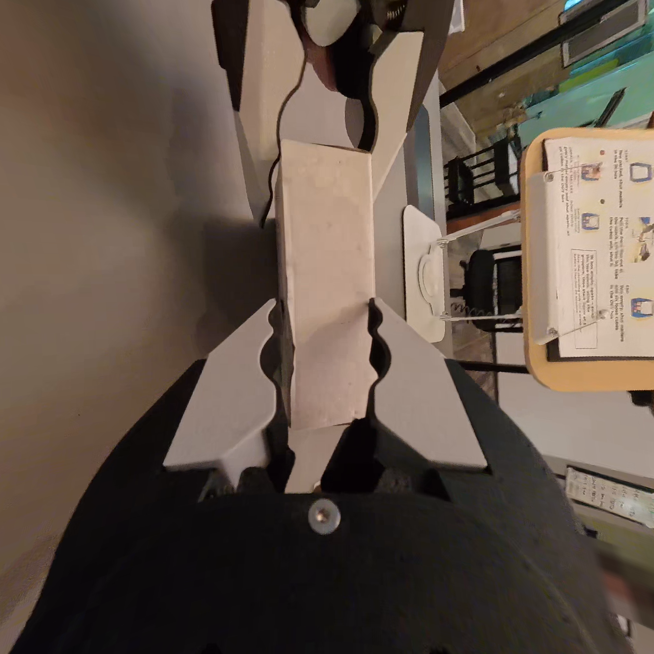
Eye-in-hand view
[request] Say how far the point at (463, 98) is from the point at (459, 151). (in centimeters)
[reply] Best guess: 48.9 cm.
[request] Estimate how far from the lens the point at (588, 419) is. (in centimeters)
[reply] 350.3 cm or so.
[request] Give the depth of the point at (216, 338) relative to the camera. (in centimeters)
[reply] Roughly 20.3 cm.
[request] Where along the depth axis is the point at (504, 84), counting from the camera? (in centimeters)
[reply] 281.7 cm from the camera.
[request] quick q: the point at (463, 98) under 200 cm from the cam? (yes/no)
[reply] No
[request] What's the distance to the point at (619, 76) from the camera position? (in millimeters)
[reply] 3298 mm or so.
